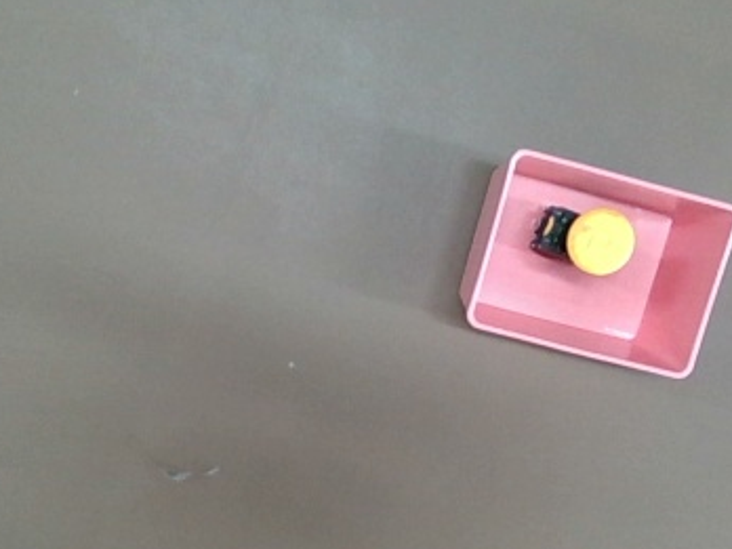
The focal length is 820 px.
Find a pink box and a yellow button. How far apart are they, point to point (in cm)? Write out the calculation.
Pink box: pixel (638, 316), depth ≈ 56.0 cm
Yellow button: pixel (602, 238), depth ≈ 46.9 cm
Difference across the image ≈ 7.3 cm
Depth difference = 56.0 - 46.9 = 9.1 cm
Total distance = sqrt(difference across the image^2 + depth difference^2) = sqrt(7.3^2 + 9.1^2) = 11.7 cm
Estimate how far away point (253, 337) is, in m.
0.560
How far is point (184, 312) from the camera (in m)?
0.556
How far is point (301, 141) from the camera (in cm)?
53.9
